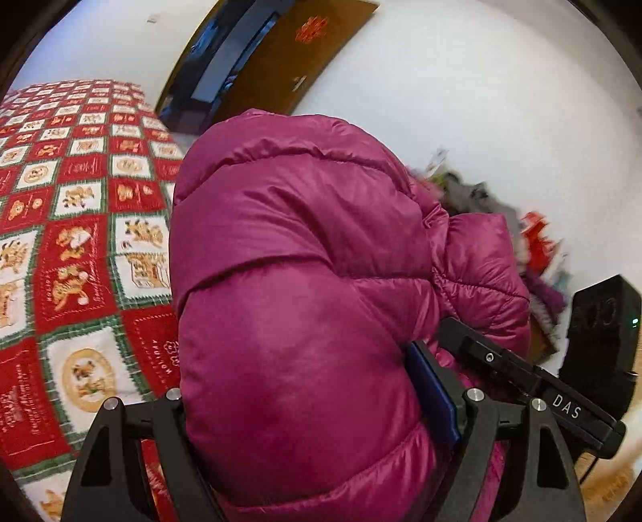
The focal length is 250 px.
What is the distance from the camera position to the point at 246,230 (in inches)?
3.35

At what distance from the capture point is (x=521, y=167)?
3.194ft

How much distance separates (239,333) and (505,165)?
1566mm

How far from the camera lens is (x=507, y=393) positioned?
9.7 centimetres

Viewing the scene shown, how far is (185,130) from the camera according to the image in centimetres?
195.2

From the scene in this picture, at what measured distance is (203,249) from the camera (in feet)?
0.283

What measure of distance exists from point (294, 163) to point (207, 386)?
9.9 cm

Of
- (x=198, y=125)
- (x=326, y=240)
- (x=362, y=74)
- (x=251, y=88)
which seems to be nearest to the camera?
(x=326, y=240)

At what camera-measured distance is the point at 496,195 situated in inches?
42.87

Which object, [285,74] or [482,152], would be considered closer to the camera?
[482,152]

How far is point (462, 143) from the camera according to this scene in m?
1.141

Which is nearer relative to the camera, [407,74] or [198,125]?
[407,74]

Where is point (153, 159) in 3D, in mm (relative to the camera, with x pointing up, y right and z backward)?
(220, -323, -344)

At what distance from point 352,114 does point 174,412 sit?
1.916 metres

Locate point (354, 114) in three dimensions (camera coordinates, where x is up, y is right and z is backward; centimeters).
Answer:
(117.6, 21.4, -150.7)

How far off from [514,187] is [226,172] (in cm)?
151.7

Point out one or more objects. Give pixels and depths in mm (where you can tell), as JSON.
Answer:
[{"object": "brown door", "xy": [289, 52]}, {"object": "magenta puffer jacket", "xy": [304, 281], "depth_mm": 80}]

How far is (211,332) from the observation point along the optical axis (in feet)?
0.238
